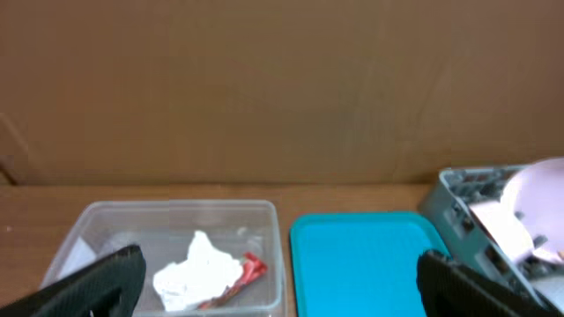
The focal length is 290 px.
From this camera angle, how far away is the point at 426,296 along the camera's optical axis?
9.0 cm

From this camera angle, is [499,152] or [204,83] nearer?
[204,83]

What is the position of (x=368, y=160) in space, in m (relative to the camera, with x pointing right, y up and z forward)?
(0.194, -0.003, 0.649)

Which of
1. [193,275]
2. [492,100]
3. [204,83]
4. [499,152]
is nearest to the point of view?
[193,275]

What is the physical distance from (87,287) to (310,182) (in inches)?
24.66

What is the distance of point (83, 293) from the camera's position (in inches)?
2.61

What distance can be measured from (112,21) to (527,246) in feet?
2.447

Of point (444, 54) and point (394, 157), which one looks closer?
point (444, 54)

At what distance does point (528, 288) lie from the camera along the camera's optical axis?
0.415 m

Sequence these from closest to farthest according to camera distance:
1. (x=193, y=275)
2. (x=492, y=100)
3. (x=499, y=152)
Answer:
1. (x=193, y=275)
2. (x=492, y=100)
3. (x=499, y=152)

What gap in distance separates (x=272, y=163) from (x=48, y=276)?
0.415m

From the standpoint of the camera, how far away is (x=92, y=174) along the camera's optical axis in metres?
0.626

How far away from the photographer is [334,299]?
1.588 feet

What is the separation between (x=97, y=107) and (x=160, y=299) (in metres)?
0.357

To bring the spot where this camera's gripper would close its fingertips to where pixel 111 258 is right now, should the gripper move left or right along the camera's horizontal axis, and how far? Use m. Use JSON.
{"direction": "left", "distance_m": 0.047}

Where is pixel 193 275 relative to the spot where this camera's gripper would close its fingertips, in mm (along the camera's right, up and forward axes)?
(-145, -155, 369)

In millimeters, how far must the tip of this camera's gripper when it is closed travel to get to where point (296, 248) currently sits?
475

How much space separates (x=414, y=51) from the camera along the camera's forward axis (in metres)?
0.483

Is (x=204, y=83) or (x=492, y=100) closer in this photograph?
(x=204, y=83)

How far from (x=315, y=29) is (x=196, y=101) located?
243mm

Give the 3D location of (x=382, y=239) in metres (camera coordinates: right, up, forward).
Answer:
(0.204, -0.162, 0.582)

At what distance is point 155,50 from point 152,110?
11.6 cm

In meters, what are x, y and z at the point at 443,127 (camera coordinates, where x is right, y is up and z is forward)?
(0.338, 0.068, 0.598)

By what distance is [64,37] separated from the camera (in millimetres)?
435

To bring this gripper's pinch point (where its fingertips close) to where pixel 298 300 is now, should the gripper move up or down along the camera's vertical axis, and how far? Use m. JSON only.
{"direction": "down", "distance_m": 0.200}

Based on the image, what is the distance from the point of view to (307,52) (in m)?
0.473

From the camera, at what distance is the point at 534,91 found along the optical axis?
0.553 metres
